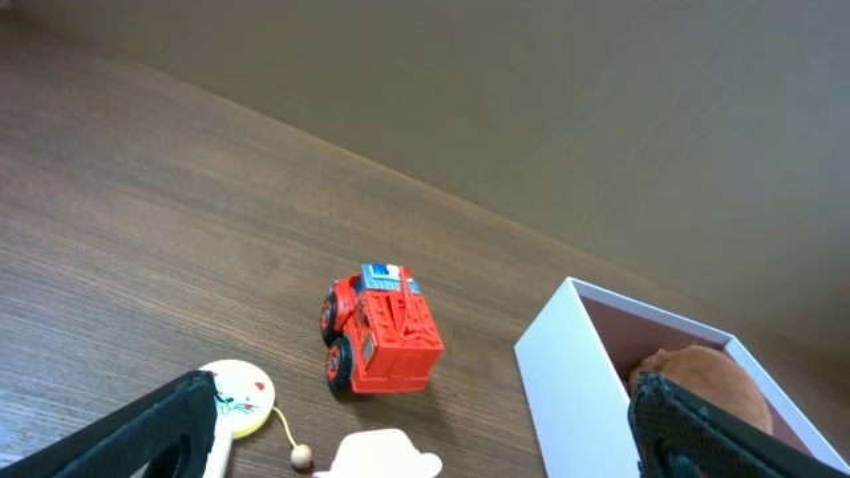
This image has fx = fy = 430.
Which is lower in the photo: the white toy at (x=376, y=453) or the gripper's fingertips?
The white toy at (x=376, y=453) is lower in the photo.
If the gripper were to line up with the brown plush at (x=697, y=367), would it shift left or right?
Right, that's it.
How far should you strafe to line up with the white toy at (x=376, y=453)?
Approximately 25 millimeters to the left.
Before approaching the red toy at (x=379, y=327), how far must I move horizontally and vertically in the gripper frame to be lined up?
In the gripper's frame, pointing the fingers straight at the red toy at (x=379, y=327) calls for a shift of 28 millimeters to the left and 89 millimeters down.
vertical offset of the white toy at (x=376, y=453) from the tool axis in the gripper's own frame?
It's 123 millimeters down.
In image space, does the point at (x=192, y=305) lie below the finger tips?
No.
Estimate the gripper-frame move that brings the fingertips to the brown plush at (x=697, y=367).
Move the gripper 226 millimeters to the right, 179 millimeters down and 203 millimeters forward.
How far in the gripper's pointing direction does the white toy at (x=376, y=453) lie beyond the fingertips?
79 millimeters from the fingertips.
